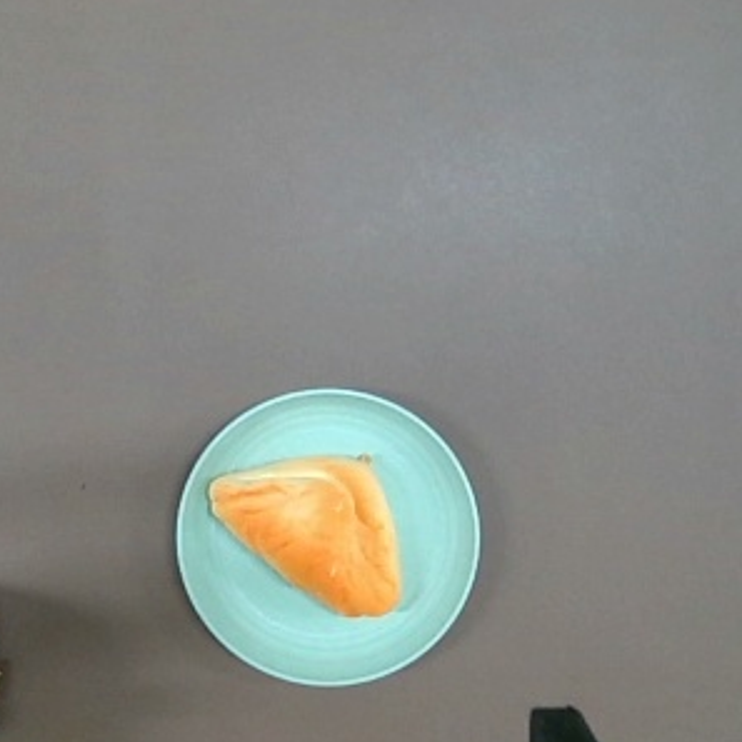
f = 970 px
* **the bread at column 313, row 515 width across:** 0.095 metres.
